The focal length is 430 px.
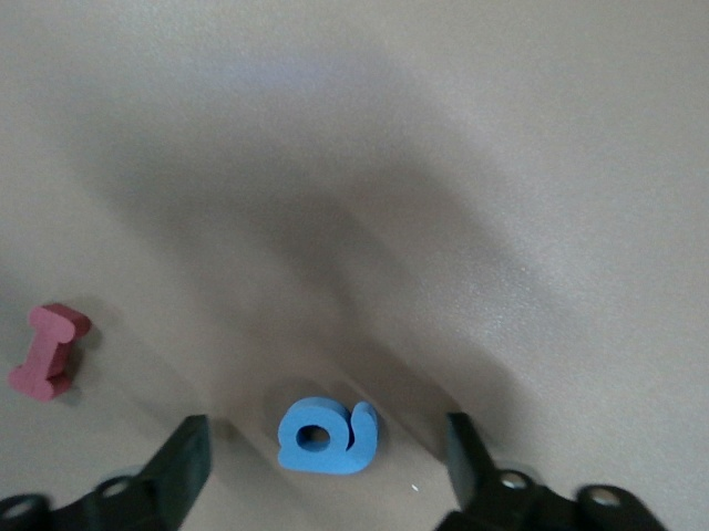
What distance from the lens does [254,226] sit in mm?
139

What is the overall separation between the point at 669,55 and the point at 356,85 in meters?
0.09

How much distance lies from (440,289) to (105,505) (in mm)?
106

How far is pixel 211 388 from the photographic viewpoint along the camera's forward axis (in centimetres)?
14.8

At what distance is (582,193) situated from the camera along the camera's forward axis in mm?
131

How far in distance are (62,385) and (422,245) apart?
134mm

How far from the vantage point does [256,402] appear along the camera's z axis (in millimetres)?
148

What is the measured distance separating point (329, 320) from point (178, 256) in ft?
0.18

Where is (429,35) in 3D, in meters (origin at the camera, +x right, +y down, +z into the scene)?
(0.022, -0.069, 0.128)

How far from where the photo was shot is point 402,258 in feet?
0.45

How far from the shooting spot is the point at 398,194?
0.14 meters

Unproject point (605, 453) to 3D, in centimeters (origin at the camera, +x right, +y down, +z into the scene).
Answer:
(8.3, 6.2, 14.2)

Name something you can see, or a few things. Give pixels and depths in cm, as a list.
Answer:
- blue letter (326,436): 14.6 cm

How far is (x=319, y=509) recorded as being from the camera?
0.15m

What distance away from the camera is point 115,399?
0.15 m
